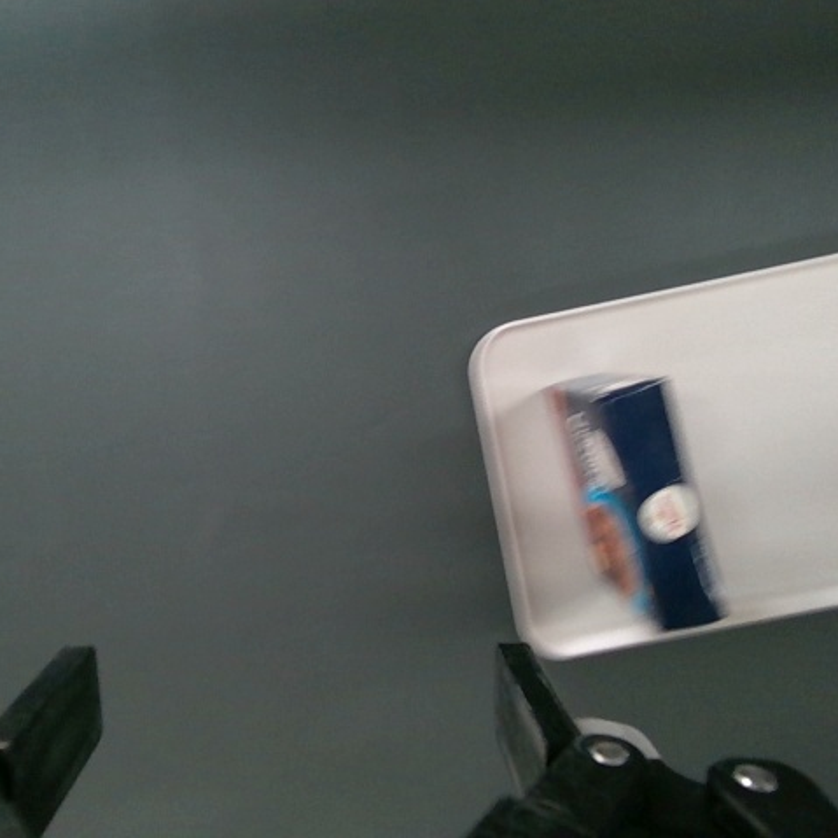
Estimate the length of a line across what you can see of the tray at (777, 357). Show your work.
True span ≈ 24.6 cm
Opposite edges: (677, 288), (742, 623)
Span in pixels = sqrt((742 - 677)^2 + (623 - 288)^2) = 341 px
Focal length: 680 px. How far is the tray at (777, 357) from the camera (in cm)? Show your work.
Depth = focal length * true span / span in pixels = 680 * 24.6 / 341 = 49.1 cm
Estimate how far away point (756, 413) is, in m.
0.471
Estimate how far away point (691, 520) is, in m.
0.337
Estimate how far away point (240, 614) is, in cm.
49.6
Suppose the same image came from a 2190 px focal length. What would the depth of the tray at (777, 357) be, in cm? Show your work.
Depth = focal length * true span / span in pixels = 2190 * 24.6 / 341 = 158.0 cm
